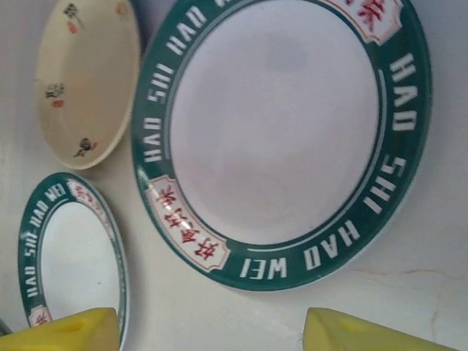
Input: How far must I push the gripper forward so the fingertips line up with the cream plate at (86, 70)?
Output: 26.1 centimetres.
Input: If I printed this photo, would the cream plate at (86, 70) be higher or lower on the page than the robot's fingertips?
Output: The cream plate at (86, 70) is higher in the photo.
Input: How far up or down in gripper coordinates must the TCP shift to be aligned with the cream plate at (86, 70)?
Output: It's 2.3 centimetres up in the gripper's frame.
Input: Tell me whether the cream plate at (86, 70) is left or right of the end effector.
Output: Hmm, left.
